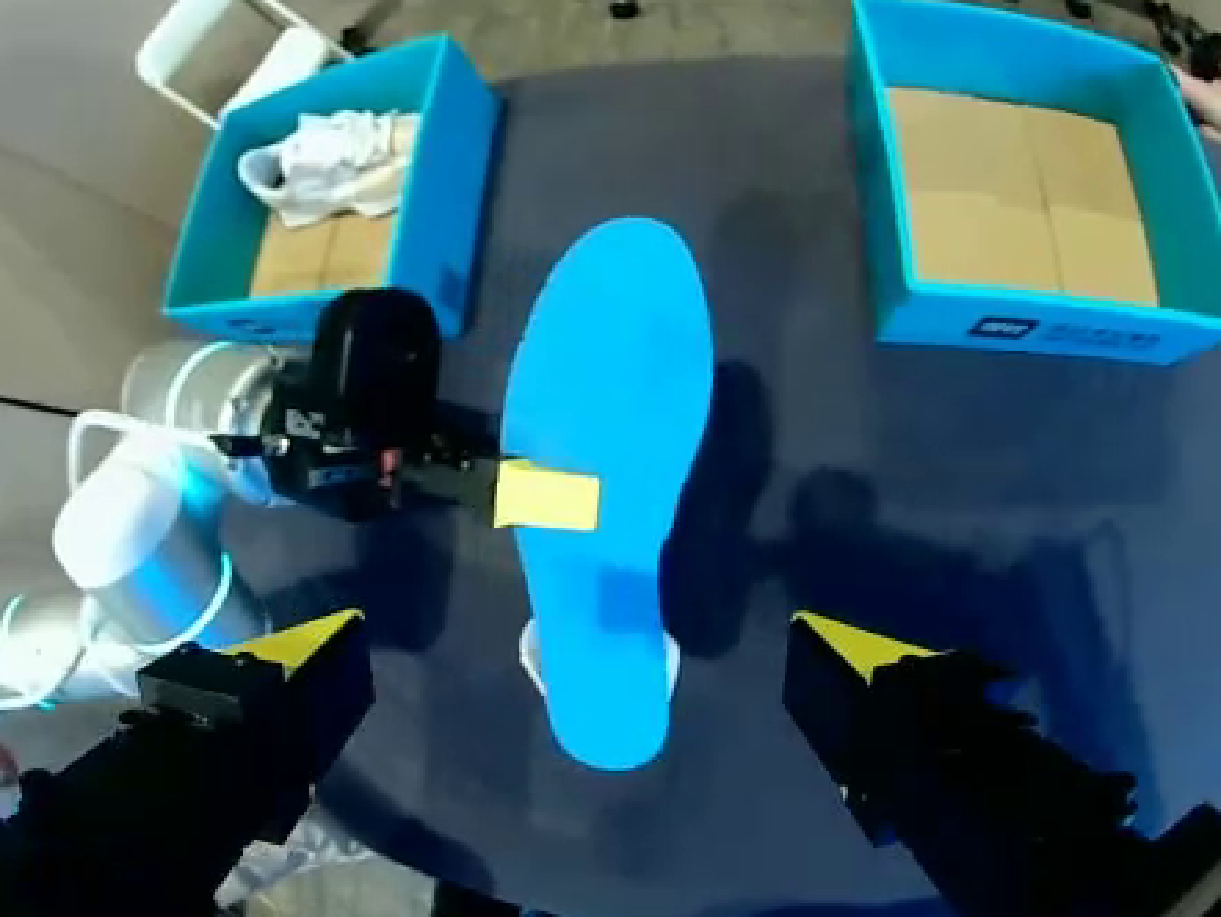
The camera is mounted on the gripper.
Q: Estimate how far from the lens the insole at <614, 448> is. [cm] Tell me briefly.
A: Seen from the camera, the insole at <614, 448> lies at a depth of 23.3 cm.
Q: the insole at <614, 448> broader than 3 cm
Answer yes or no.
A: Yes
